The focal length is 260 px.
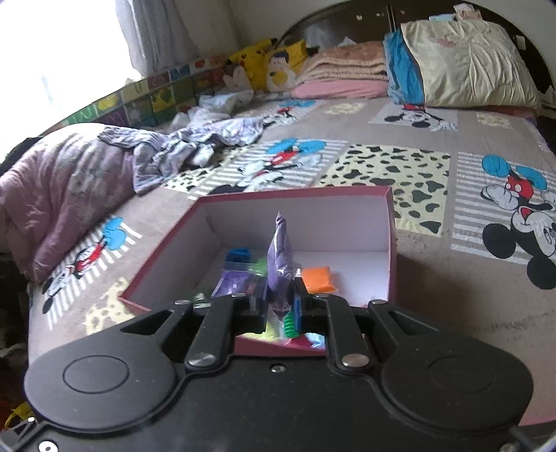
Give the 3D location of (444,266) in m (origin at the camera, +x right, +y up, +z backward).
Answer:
(0.213, -0.054, -0.282)

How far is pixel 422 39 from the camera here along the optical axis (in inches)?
29.95

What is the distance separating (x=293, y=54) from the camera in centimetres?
134.6

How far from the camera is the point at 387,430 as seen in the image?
0.112ft

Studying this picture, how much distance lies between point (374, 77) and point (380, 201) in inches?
37.88

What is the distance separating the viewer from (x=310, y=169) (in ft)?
1.887

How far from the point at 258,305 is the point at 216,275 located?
0.303 m

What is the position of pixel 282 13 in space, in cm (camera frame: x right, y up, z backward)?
(2.4, 148.5, -137.5)

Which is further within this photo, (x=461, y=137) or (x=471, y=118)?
(x=471, y=118)

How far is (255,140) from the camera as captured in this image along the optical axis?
0.846m

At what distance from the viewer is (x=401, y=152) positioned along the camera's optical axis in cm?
53.6

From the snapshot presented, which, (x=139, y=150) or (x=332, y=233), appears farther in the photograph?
(x=139, y=150)

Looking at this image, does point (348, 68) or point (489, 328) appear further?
point (348, 68)

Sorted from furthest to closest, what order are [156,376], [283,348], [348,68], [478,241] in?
[348,68] > [478,241] > [283,348] > [156,376]

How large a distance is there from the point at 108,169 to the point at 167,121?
0.817m

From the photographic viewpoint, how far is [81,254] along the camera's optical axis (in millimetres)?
560

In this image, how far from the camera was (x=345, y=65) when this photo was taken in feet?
3.399

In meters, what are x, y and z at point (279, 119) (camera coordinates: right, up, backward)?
(0.001, 0.427, -0.992)

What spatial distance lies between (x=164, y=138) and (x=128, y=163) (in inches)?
9.97

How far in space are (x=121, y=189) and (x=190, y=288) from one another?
0.597 m

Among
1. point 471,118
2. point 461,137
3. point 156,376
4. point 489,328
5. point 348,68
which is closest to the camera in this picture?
point 156,376

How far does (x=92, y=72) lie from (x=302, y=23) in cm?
132.8

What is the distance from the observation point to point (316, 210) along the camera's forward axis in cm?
32.5
